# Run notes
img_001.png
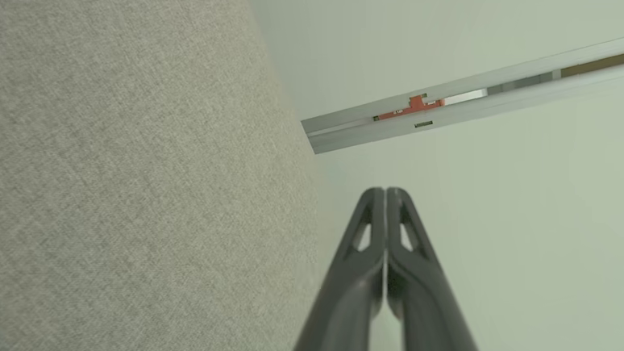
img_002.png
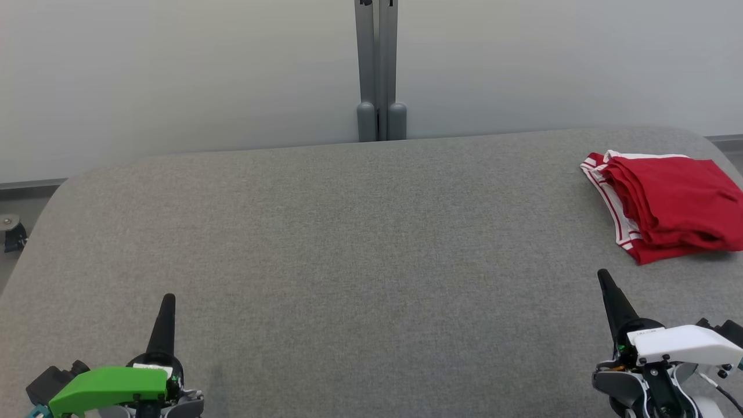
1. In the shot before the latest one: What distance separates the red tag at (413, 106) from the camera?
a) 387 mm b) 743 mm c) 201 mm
b
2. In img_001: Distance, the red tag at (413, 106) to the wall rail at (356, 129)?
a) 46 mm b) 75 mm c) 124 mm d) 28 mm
c
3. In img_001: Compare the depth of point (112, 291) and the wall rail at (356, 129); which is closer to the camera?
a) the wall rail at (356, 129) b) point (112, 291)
b
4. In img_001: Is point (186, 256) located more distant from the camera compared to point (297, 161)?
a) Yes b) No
b
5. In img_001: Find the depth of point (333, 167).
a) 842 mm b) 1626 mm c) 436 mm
a
